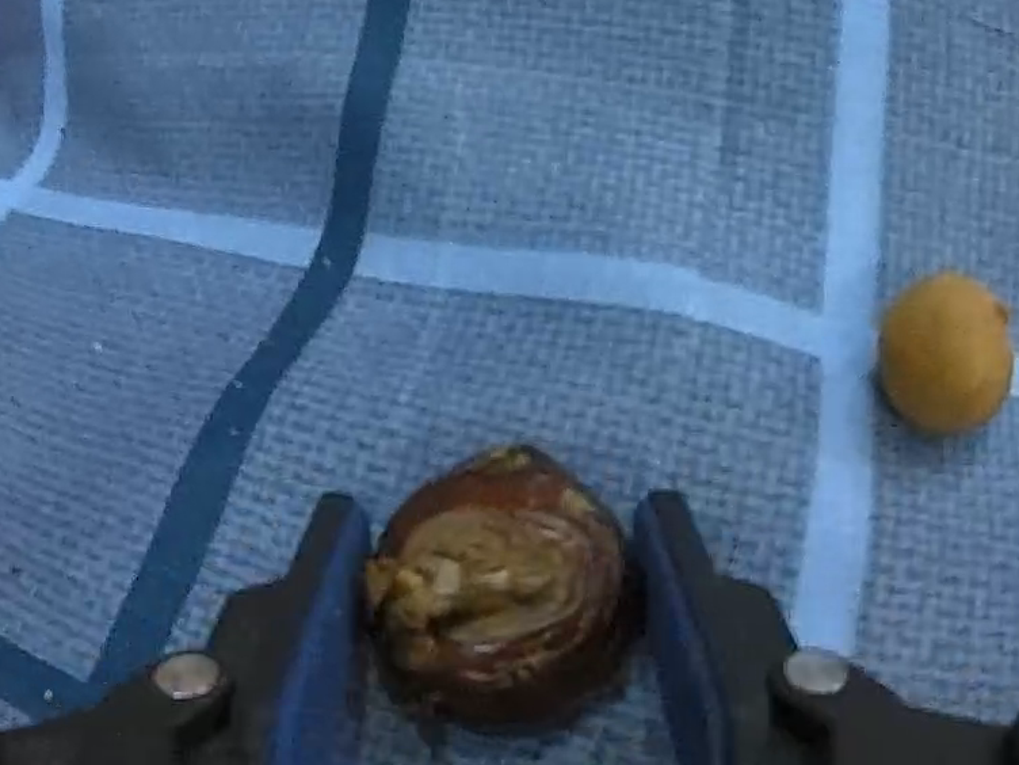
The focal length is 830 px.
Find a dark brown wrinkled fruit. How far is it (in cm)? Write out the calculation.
Position in the image: (499, 578)
Endpoints: (375, 643), (622, 550)
Size in the image = √((622 − 375)² + (643 − 550)²) = 264 px
True size ≈ 3.5 cm
Distance = focal length × true size / size in the image = 830 × 3.5 / 264 = 11.0 cm
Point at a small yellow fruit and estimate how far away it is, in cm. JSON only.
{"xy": [942, 332], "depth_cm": 12.0}
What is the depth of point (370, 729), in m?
0.110
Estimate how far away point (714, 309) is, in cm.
14.8
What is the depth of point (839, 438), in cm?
13.2
